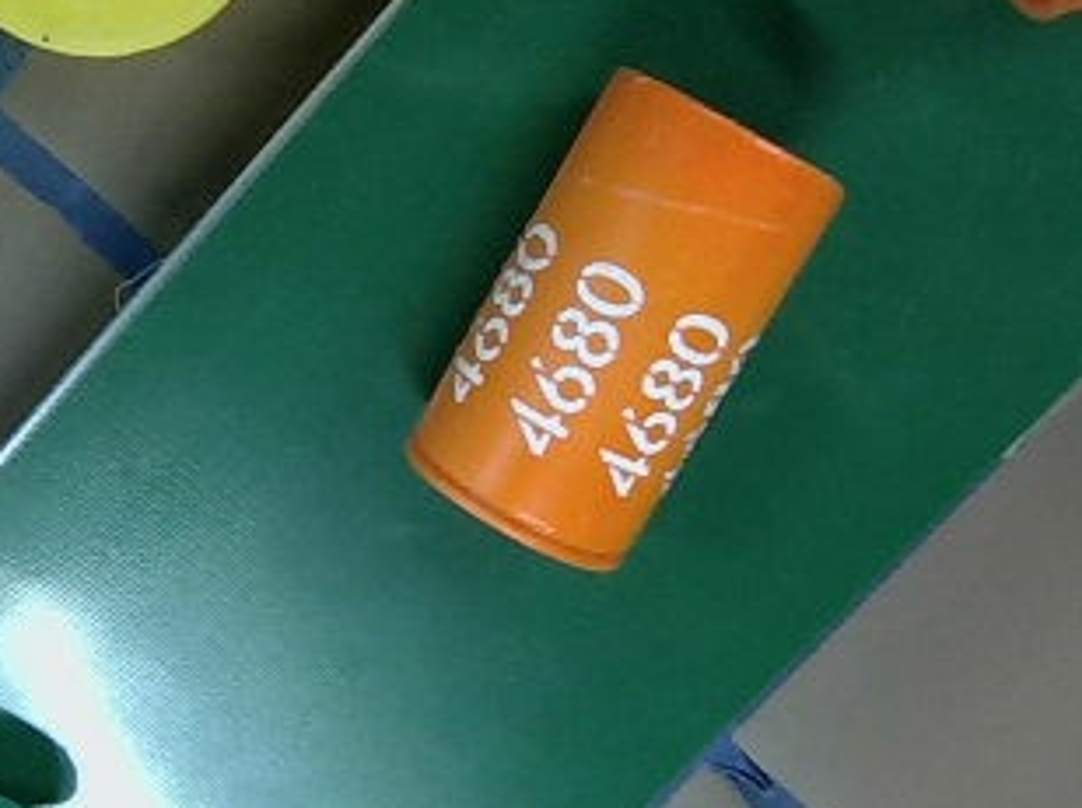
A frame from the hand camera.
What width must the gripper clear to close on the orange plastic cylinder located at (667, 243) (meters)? 0.04m.
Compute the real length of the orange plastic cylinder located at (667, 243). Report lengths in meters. 0.08m.
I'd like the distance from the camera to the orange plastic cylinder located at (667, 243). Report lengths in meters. 0.28m.
